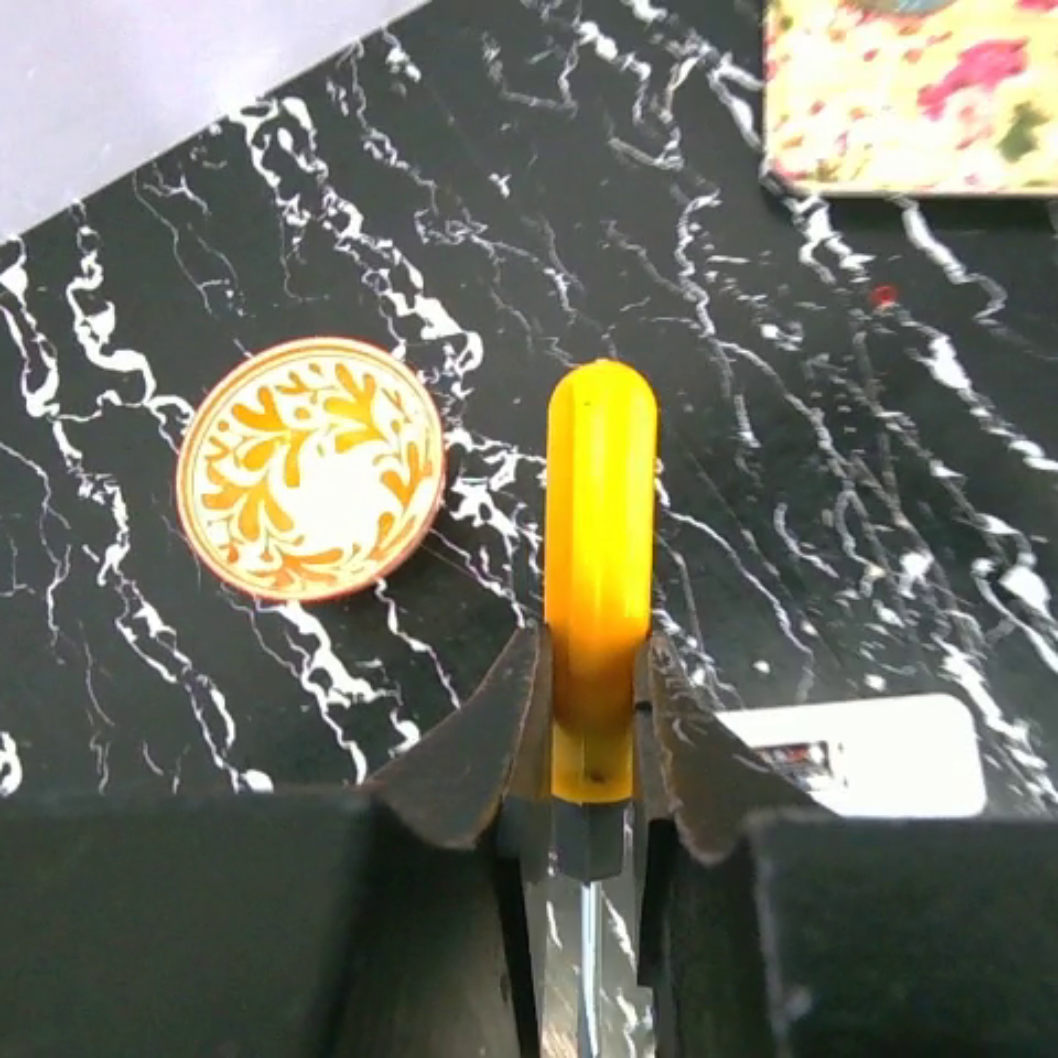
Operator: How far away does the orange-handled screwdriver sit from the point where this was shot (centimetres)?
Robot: 13.9
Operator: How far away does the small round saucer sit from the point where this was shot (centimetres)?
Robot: 39.9
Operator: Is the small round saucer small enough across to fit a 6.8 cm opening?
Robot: No
